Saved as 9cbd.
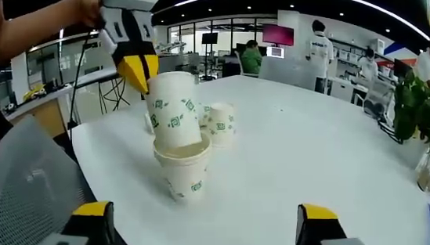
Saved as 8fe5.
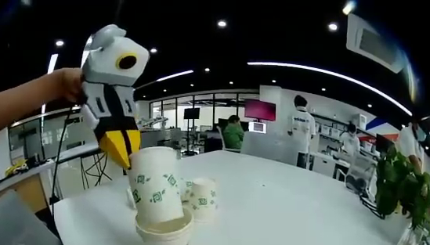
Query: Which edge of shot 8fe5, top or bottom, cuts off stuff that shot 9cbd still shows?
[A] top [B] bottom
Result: [B] bottom
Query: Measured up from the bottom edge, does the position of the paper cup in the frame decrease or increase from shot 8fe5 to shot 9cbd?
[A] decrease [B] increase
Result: [B] increase
